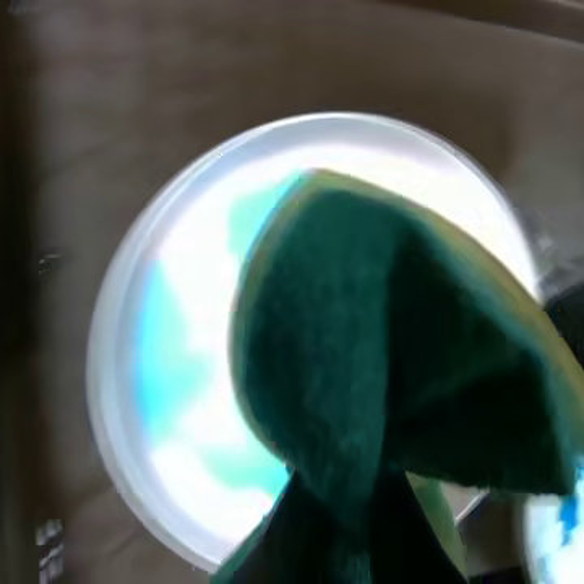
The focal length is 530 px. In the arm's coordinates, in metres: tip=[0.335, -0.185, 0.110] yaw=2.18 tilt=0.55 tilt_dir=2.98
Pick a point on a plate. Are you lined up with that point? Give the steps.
Plate: at (182, 339)
Spot straight below the gripper: (227, 357)
Offset right in the image ≈ -0.016 m
Offset up in the image ≈ 0.008 m
Image right, in the arm's axes = (cos(yaw), sin(yaw)) = (cos(2.18), sin(2.18)) = (-0.572, 0.820)
Image up, in the arm's axes = (-sin(yaw), cos(yaw)) = (-0.820, -0.572)
Move = offset right × image right + offset up × image up = -0.016 × (-0.572, 0.820) + 0.008 × (-0.820, -0.572) = (0.003, -0.018) m
New position = tip + move = (0.335, -0.185) + (0.003, -0.018) = (0.338, -0.203) m
Length of the move = √(0.003² + (-0.018)²) = 0.018 m
Lined up (within 0.02 m)? 0.018 < 0.02, so yes
